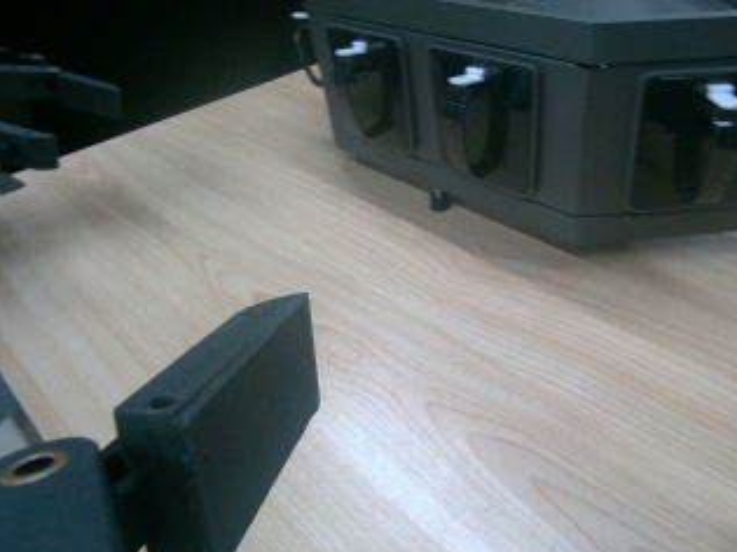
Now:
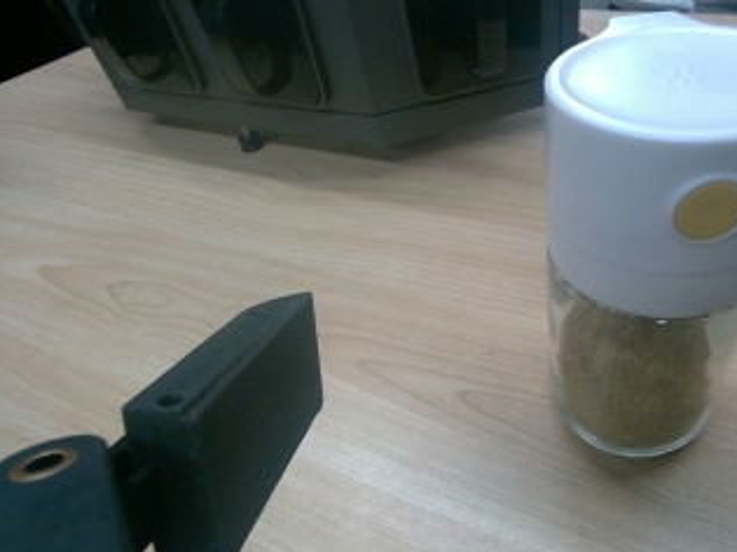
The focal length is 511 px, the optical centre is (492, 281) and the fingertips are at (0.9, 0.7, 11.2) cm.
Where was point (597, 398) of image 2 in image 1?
out of view
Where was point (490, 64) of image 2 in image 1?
[708, 194]
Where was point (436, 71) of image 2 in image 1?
[644, 185]
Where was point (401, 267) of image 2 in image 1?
[580, 381]
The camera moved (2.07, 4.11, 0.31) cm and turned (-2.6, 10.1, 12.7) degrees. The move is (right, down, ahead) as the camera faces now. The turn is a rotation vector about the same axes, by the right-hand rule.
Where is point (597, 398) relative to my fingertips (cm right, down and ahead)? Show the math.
In image 1: out of view, so can't triangulate
Depth ≈ 17.1 cm
Right of the camera = (x − centre x) × depth ÷ focal length = (597 − 492) × 17.1 ÷ 511 = 3.5 cm
Down from the camera = (y − centre y) × depth ÷ focal length = (398 − 281) × 17.1 ÷ 511 = 3.9 cm
From the fingertips = (right, down, depth) − fingertips = (3.5, 3.9, 17.1) − (0.9, 0.7, 11.2) = (2.6, 3.2, 5.9) cm
Would the fingertips close on that exact spot? no
